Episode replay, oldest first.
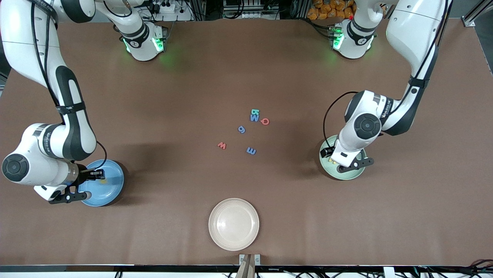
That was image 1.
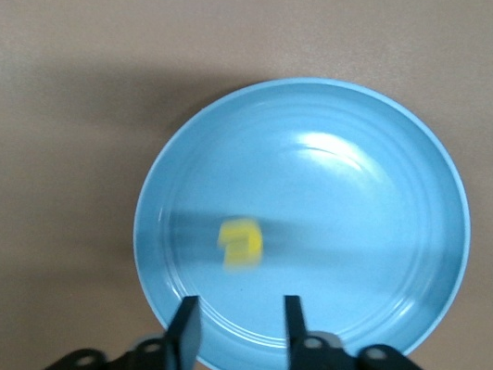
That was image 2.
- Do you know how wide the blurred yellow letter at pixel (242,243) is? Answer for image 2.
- 0.029 metres.
